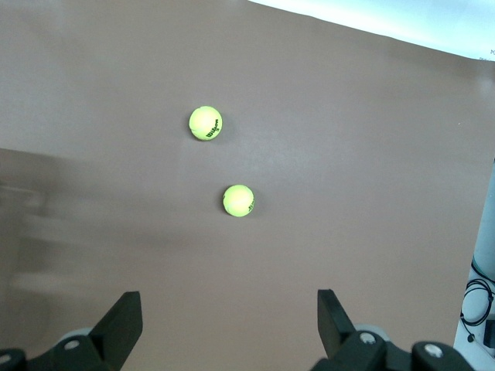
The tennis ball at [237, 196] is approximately 2.5 inches in width.
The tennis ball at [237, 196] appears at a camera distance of 24.3 inches.
